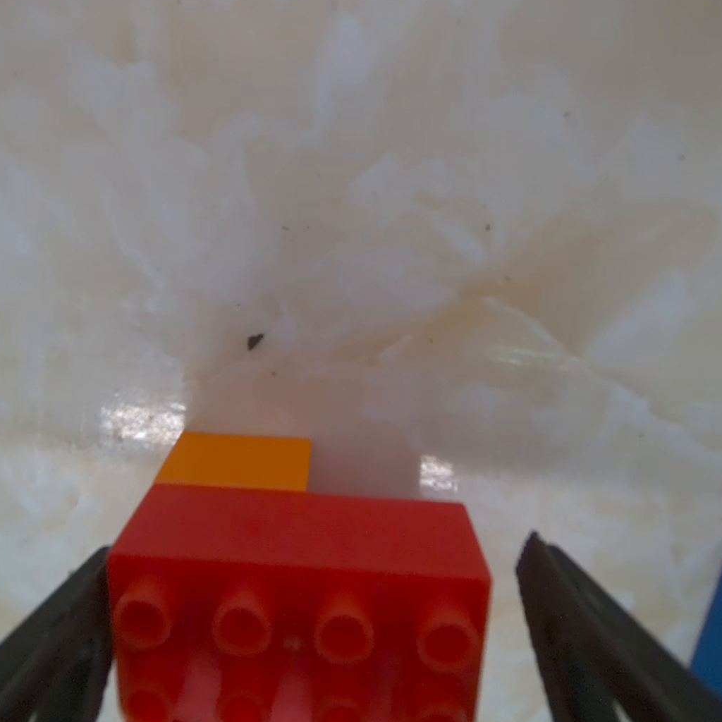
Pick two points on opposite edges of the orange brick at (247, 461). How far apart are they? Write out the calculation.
Real size ~ 3.1 cm
Opposite edges: (168, 458), (309, 465)
Size in pixels = sqrt((309 - 168)**2 + (465 - 458)**2) = 141 px
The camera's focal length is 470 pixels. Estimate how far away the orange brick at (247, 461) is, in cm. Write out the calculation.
Depth = focal length * real size / size in pixels = 470 * 3.1 / 141 = 10.3 cm
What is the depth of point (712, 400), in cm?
10.9
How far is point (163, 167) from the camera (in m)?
0.099
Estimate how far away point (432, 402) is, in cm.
11.0
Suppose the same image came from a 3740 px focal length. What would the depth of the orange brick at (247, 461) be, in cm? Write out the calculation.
Depth = focal length * real size / size in pixels = 3740 * 3.1 / 141 = 82.2 cm
